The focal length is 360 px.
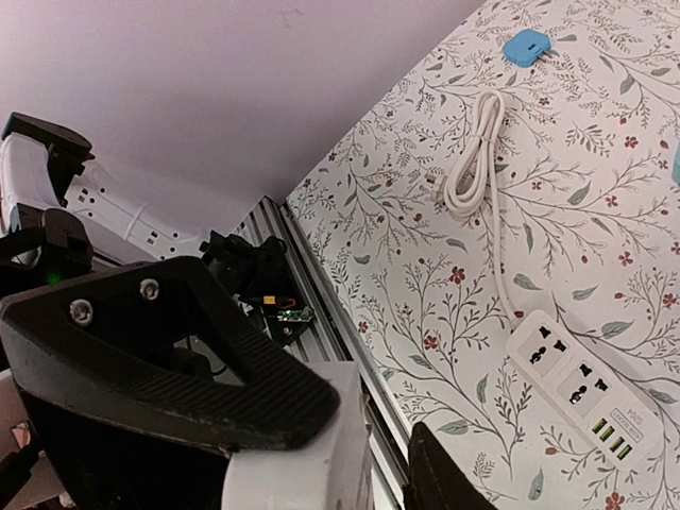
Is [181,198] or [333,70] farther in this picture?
[181,198]

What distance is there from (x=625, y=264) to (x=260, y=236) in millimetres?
566

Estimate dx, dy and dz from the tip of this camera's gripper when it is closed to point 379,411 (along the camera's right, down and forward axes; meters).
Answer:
(0.040, 0.119, 0.273)

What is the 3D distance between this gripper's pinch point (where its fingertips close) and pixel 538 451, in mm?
260

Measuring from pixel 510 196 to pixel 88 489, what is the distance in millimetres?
417

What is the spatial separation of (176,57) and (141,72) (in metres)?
0.062

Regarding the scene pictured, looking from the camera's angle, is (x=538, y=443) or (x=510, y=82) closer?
(x=538, y=443)

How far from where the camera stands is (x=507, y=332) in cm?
31.6

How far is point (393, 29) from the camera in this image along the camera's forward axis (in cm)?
56.9

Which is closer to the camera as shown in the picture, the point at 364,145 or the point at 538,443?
the point at 538,443

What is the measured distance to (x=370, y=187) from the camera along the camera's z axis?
518mm

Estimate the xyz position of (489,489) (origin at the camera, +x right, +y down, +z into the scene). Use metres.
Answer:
(0.133, 0.213, 0.260)

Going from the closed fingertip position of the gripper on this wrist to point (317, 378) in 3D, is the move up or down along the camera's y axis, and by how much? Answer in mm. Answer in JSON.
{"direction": "up", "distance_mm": 29}

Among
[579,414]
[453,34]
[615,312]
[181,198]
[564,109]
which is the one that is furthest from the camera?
[181,198]

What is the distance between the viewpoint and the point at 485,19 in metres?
0.509

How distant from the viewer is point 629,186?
28.0 cm

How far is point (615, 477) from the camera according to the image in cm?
19.6

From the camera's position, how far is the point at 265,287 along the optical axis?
503mm

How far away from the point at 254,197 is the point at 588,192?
1.895ft

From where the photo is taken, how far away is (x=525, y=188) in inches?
14.20

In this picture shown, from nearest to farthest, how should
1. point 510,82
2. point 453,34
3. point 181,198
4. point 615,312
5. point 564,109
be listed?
point 615,312 < point 564,109 < point 510,82 < point 453,34 < point 181,198

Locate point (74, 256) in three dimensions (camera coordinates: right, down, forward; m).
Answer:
(-0.159, 0.002, 0.176)

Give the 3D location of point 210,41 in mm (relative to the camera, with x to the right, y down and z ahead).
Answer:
(-206, -332, 479)

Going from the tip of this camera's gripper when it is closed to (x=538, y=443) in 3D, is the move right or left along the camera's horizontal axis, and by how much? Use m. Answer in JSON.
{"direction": "right", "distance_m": 0.170}

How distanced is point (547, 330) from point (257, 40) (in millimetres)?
564

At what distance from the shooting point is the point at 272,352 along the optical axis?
7.2 cm

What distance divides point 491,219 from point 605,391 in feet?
0.719
